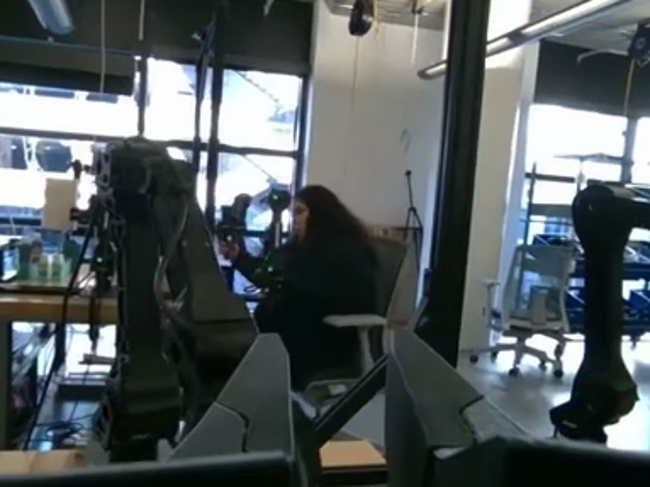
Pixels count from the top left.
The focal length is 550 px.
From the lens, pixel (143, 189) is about 0.5 m away.
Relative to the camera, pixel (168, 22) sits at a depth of 4.5 m.
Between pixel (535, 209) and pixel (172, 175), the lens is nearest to pixel (172, 175).
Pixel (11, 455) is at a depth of 0.7 m.
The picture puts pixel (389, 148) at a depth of 4.6 m.
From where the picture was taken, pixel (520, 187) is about 4.3 m away.
